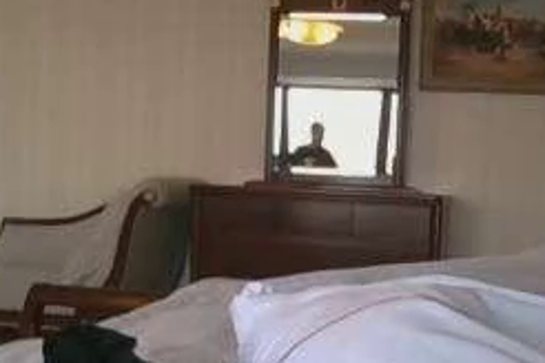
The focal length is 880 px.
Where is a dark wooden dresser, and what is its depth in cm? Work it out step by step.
Pixel: (260, 229)
Endpoints: (191, 231), (441, 231)
Size in the image = 441 - 191 = 250 px
True size ≈ 113.6 cm
Distance = focal length · true size / size in the image = 880 · 113.6 / 250 = 399.9 cm
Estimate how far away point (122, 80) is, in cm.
441.9
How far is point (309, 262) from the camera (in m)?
3.919
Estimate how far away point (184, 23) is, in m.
4.359
